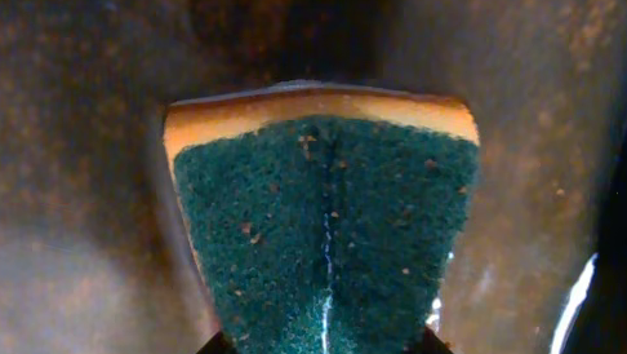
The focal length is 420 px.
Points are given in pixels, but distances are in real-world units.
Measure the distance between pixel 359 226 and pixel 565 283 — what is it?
0.073 metres

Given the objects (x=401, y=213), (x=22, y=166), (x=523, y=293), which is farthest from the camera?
(x=523, y=293)

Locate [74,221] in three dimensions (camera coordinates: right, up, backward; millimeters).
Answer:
(-52, -10, -91)

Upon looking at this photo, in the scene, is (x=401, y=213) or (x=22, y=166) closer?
(x=401, y=213)

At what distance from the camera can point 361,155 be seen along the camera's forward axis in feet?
0.205

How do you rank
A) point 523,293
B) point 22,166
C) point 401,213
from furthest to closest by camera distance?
point 523,293
point 22,166
point 401,213

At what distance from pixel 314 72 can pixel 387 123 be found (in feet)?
0.099

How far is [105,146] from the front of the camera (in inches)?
3.40

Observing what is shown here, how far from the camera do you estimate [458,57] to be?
0.290ft

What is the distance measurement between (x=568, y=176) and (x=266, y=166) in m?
0.077

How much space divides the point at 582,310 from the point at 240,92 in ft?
0.332

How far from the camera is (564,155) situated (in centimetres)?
9.7

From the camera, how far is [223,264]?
6.7 cm

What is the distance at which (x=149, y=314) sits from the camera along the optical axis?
0.331 feet

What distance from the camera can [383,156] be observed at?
0.062 metres

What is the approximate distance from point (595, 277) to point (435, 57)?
6.9 centimetres

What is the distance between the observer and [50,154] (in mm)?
86

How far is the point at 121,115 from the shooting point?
0.278 feet

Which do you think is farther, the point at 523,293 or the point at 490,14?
the point at 523,293

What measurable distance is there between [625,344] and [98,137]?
0.415ft

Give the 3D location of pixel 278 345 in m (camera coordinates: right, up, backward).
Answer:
(-0.006, -0.030, -0.073)

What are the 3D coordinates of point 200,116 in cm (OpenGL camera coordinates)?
(-1.7, 0.9, -6.5)

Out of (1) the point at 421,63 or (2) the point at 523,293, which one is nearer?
(1) the point at 421,63
